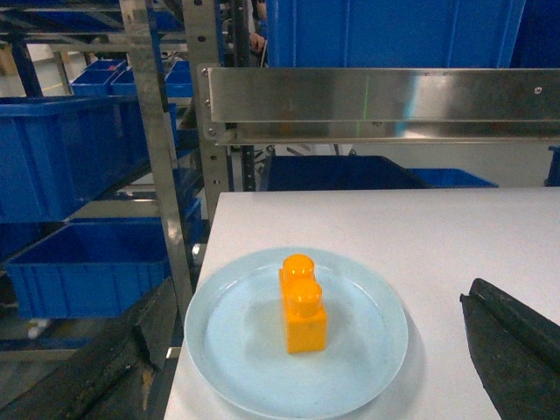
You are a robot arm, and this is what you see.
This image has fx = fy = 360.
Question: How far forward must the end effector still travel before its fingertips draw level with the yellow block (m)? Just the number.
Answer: 0.112

